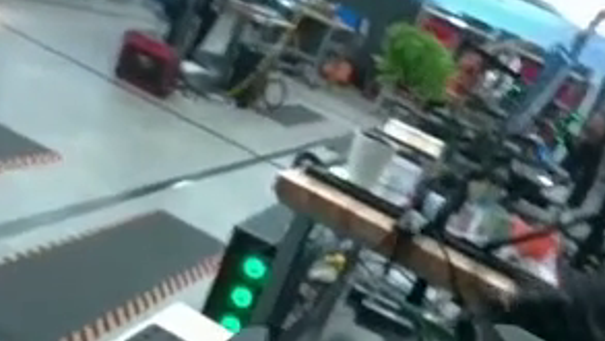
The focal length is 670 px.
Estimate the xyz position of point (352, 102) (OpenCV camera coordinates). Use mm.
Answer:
(457, -605, 6154)

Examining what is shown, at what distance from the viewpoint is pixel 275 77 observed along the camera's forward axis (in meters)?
6.132

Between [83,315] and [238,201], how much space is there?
179.2 cm

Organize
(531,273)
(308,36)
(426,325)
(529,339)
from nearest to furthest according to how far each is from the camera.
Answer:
(529,339) → (531,273) → (426,325) → (308,36)

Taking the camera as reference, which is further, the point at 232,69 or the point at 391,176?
the point at 232,69

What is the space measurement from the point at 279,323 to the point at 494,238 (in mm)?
815

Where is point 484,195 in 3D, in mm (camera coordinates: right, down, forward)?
(565, 78, 2061)

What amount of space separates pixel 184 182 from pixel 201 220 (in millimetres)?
477

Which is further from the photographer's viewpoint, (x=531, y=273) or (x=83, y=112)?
(x=83, y=112)

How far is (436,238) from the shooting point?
1766 mm

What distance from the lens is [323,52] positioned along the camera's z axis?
5957 mm

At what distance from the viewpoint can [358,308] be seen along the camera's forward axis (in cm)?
282.3

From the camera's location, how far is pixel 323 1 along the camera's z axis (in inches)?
233.36

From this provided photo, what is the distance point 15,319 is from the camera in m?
2.170

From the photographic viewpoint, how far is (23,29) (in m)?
5.578

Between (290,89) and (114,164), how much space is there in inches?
102.32

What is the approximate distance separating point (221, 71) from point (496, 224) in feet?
14.421

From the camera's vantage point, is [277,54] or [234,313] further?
[277,54]

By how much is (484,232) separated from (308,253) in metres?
0.552

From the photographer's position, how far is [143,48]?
18.295 ft

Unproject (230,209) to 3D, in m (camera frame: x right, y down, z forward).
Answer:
(-0.408, 0.230, 3.848)

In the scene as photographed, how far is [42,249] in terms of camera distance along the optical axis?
8.748 feet

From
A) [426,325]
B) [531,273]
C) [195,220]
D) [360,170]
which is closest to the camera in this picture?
[531,273]
